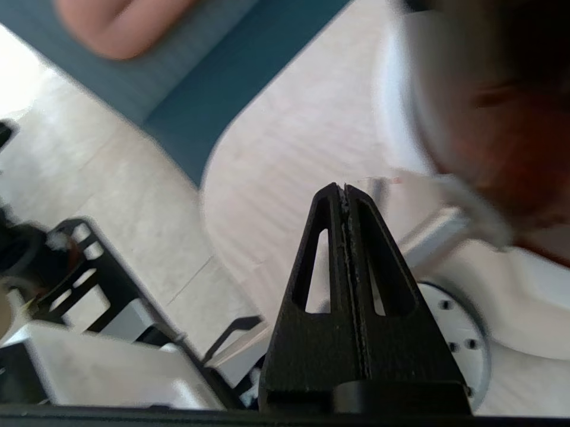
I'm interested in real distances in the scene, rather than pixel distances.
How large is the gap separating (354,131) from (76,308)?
485 mm

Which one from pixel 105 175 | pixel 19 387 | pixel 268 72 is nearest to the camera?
pixel 19 387

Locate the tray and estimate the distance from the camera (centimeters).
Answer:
[458, 333], 28.2 centimeters

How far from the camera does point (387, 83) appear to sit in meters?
0.161

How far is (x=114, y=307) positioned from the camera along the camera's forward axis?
56.2 centimetres

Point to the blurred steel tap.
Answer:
[435, 228]

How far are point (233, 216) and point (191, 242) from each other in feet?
3.532

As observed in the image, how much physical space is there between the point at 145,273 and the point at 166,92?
0.750 meters

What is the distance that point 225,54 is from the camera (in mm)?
1098

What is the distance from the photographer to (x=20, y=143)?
90.32 inches

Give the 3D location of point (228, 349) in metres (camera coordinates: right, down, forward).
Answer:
(-0.146, 0.353, 1.000)

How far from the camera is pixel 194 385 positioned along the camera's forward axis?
46.2 centimetres

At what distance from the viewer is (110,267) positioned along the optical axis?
60.1cm

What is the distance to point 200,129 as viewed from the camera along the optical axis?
1.019 m

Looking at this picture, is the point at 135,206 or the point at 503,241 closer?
the point at 503,241

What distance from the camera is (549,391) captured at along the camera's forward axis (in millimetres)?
283

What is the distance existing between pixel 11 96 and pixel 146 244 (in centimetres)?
177.3

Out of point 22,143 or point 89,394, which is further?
point 22,143

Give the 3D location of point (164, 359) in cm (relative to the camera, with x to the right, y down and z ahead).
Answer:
(-14.1, 17.2, 45.6)
